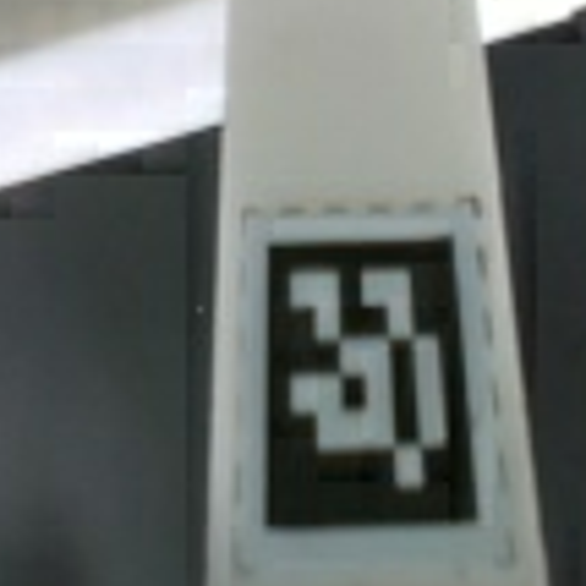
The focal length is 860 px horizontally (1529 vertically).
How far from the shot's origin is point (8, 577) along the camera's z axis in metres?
0.354

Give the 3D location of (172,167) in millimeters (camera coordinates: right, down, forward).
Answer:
(-35, -20, 250)

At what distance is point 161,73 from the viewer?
198 mm

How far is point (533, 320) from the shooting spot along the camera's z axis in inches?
10.75

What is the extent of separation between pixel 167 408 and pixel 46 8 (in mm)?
115

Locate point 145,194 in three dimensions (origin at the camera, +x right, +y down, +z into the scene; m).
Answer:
(-0.043, -0.016, 0.255)

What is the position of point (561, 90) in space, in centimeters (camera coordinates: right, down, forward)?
(7.2, -3.1, 23.2)

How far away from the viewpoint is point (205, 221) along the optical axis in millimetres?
259

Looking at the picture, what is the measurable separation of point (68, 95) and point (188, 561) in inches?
6.53

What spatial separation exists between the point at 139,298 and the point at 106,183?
29 mm

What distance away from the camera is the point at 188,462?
314 millimetres

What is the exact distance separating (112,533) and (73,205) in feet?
0.338

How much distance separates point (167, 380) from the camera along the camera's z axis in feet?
0.963

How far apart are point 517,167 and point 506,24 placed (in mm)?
61

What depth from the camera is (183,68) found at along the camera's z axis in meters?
0.197

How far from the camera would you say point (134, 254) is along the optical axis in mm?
267

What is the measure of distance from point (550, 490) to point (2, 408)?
196 millimetres

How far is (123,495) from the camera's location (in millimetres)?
325
